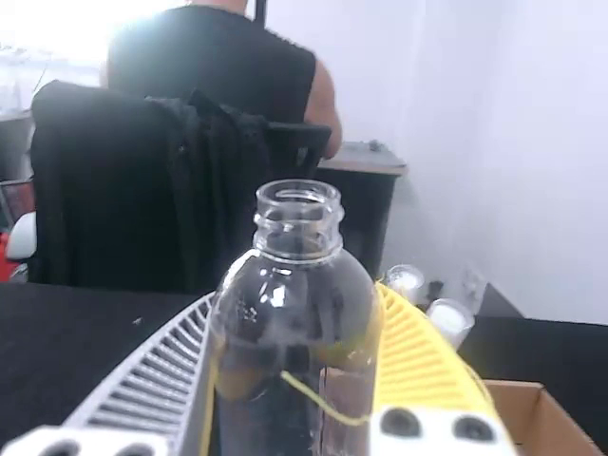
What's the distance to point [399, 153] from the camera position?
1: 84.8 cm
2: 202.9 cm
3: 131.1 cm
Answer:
2
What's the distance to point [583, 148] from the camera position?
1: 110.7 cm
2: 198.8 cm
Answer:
1
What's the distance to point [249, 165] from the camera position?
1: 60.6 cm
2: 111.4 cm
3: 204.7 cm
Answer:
1
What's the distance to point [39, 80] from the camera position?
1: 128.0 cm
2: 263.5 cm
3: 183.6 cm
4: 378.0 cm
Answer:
3
